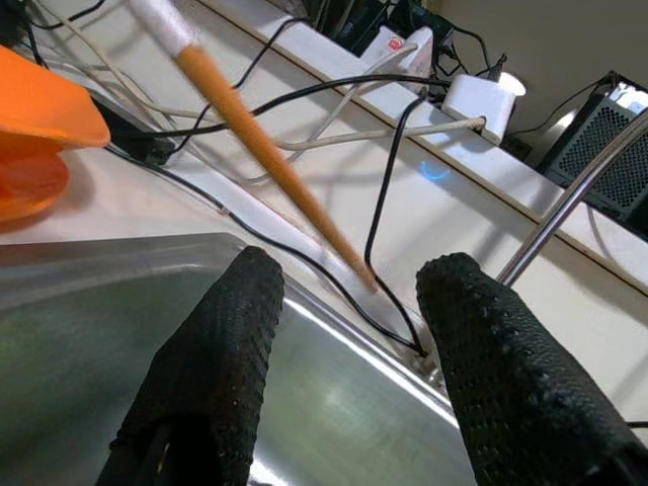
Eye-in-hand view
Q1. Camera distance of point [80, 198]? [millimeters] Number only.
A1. 306

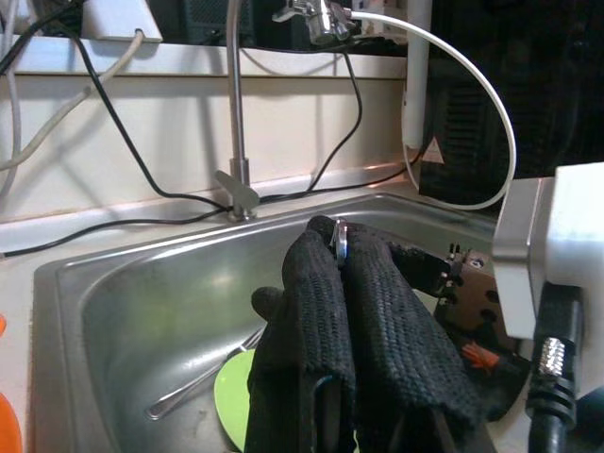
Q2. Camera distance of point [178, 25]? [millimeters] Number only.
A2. 582

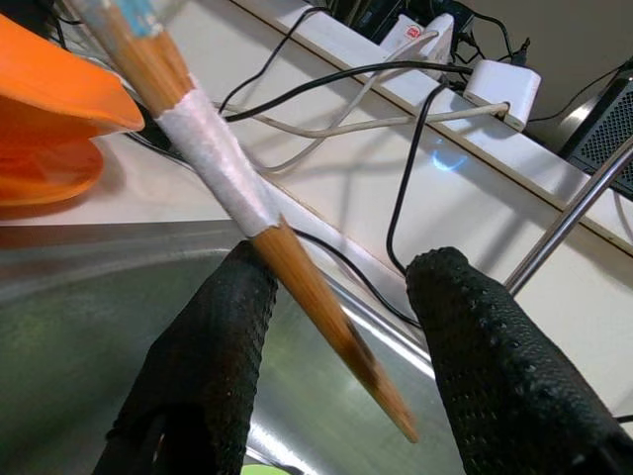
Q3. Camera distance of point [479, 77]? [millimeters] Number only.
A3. 400

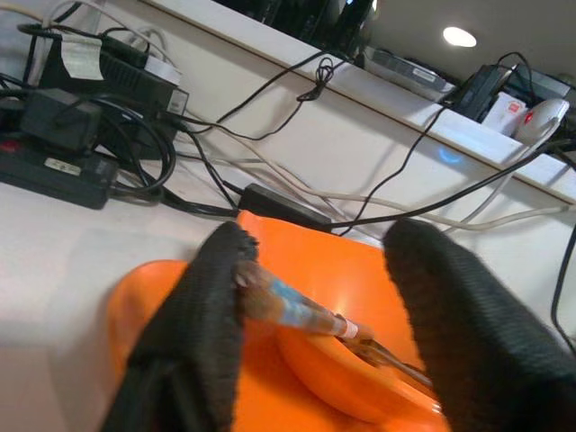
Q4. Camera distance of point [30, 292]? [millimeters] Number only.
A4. 186

